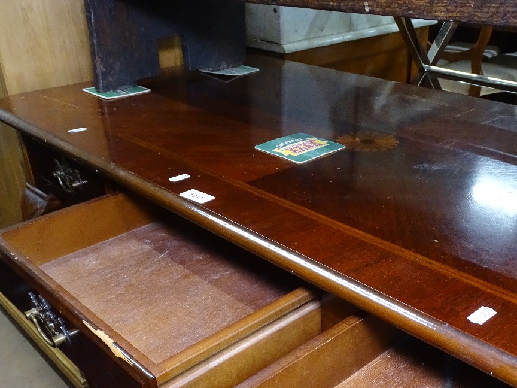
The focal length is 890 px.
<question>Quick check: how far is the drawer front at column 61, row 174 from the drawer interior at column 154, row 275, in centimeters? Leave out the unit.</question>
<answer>24.9</answer>
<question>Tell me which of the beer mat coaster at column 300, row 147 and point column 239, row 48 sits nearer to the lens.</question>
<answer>beer mat coaster at column 300, row 147</answer>
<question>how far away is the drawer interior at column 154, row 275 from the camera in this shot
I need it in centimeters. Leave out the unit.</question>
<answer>107.9</answer>
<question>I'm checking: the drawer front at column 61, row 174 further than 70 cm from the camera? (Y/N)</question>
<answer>Y</answer>
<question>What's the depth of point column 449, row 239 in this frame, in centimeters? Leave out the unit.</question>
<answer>89.3</answer>
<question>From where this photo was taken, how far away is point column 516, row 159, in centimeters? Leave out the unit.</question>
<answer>104.6</answer>
